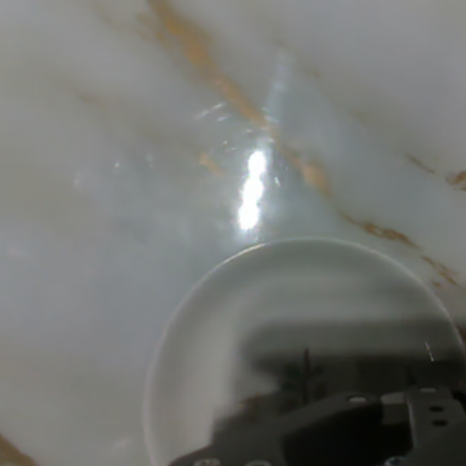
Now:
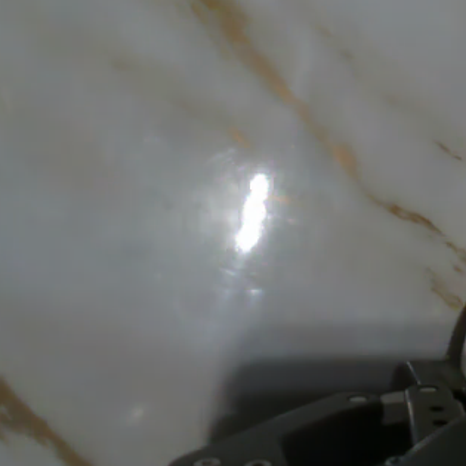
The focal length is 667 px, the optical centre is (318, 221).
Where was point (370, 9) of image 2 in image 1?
[336, 24]
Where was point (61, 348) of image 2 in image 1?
[42, 385]
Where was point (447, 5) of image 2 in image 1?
[415, 15]
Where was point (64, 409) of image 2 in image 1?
[49, 444]
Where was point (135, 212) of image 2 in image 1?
[108, 245]
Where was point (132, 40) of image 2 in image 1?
[95, 70]
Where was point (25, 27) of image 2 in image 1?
out of view
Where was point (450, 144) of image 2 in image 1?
[423, 158]
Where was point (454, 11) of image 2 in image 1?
[423, 21]
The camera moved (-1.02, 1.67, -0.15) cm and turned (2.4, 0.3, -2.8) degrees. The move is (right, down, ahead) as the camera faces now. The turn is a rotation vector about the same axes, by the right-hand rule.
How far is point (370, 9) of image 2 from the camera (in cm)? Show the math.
In image 1: (336, 24)
Lens distortion: small
Without the rotation = (336, 24) rotated by (-2.4, -0.3, 2.8) degrees = (341, 55)
Shift in y = 55 - 9 = 46 px
Pixels from centre = 55 - 221 = -166 px
Depth = (focal length × move down - pixels from centre × move ahead) / shift = (667 × 1.67 - (-166) × (-0.15)) / 46 = (1113.89 - 24.9) / 46 = 1088.99 / 46 = 23.7 cm
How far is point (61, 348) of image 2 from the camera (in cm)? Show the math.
In image 1: (42, 385)
Lens distortion: small
Without the rotation = (42, 385) rotated by (-2.4, -0.3, 2.8) degrees = (26, 401)
Shift in y = 401 - 348 = 53 px
Pixels from centre = 401 - 221 = 180 px
Depth = (focal length × move down - pixels from centre × move ahead) / shift = (667 × 1.67 - 180 × (-0.15)) / 53 = (1113.89 - (-27)) / 53 = 1140.89 / 53 = 21.5 cm
